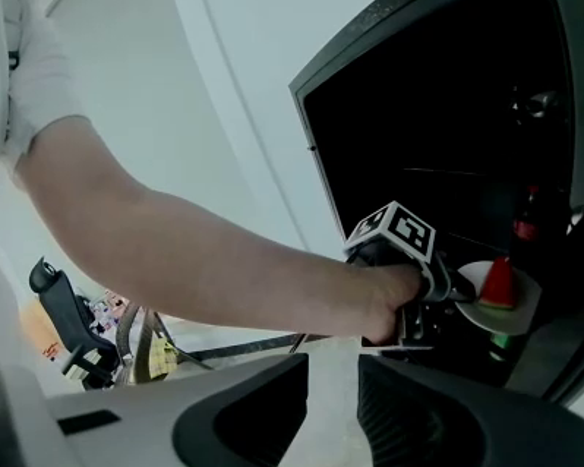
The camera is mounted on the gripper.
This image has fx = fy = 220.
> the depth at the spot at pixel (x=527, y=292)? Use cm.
Depth: 20.0 cm.
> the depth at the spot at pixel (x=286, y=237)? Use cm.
Depth: 87.6 cm.
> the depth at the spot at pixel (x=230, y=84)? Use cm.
Depth: 67.1 cm.
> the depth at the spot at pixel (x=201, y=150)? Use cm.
Depth: 80.4 cm.
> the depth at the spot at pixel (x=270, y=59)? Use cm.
Depth: 62.1 cm.
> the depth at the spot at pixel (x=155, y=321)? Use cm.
Depth: 95.2 cm.
